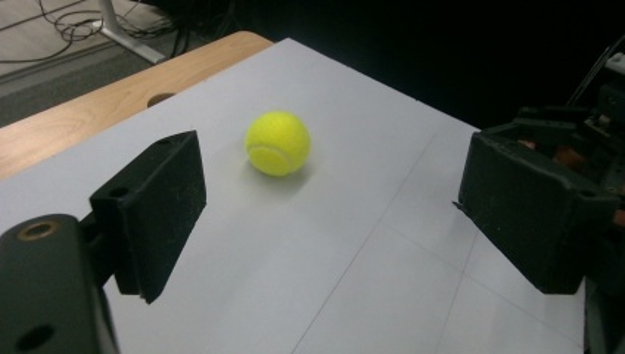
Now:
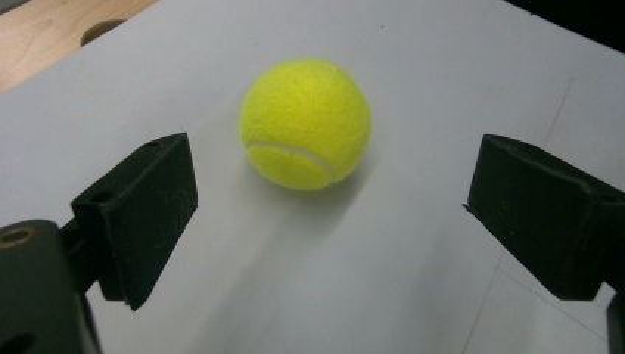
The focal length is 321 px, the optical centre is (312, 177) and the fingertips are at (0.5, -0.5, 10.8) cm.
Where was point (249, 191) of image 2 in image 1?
[247, 179]
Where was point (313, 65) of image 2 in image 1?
[282, 112]
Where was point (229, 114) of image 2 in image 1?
[235, 142]
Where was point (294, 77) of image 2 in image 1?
[272, 116]
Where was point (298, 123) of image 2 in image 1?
[274, 135]
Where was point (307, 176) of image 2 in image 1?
[278, 163]
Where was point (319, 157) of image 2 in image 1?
[283, 152]
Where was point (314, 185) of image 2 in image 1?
[281, 171]
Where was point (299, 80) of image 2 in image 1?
[275, 118]
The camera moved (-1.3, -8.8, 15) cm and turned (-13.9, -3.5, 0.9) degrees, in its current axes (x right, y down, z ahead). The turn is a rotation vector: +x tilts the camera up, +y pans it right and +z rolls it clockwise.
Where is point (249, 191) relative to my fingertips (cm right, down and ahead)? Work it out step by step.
Same point in image 1: (247, 179)
Lens distortion: small
With the camera's turn undone = (247, 179) rotated by (13.9, 3.5, -0.9) degrees = (265, 101)
Parallax in y = 101 − 191 = -90 px
Pixels from centre = 101 − 177 = -76 px
Depth = (focal length × move down − pixels from centre × move ahead) ÷ parallax = (321 × (-8.8) − (-76) × 15) ÷ (-90) = (-2824.8 − (-1140)) ÷ (-90) = -1684.8 ÷ (-90) = 18.7 cm
Right of the camera = (x − centre x) × depth ÷ focal length = (249 − 312) × 18.7 ÷ 321 = -3.7 cm
Down from the camera = (y − centre y) × depth ÷ focal length = (191 − 177) × 18.7 ÷ 321 = 0.8 cm
Offset = (right, down, depth) − fingertips = (-3.7, 0.8, 18.7) − (0.5, -0.5, 10.8) = (-4.2, 1.3, 7.9) cm
Between the fingers? no
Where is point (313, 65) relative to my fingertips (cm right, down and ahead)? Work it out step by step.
Same point in image 1: (282, 112)
Lens distortion: small
With the camera's turn undone = (282, 112) rotated by (13.9, 3.5, -0.9) degrees = (298, 26)
Parallax in y = 26 − 65 = -39 px
Pixels from centre = 26 − 177 = -151 px
Depth = (focal length × move down − pixels from centre × move ahead) ÷ parallax = (321 × (-8.8) − (-151) × 15) ÷ (-39) = (-2824.8 − (-2265)) ÷ (-39) = -559.8 ÷ (-39) = 14.4 cm
Right of the camera = (x − centre x) × depth ÷ focal length = (313 − 312) × 14.4 ÷ 321 = 0.0 cm
Down from the camera = (y − centre y) × depth ÷ focal length = (65 − 177) × 14.4 ÷ 321 = -5.0 cm
Offset = (right, down, depth) − fingertips = (0.0, -5.0, 14.4) − (0.5, -0.5, 10.8) = (-0.5, -4.5, 3.6) cm
Between the fingers? no
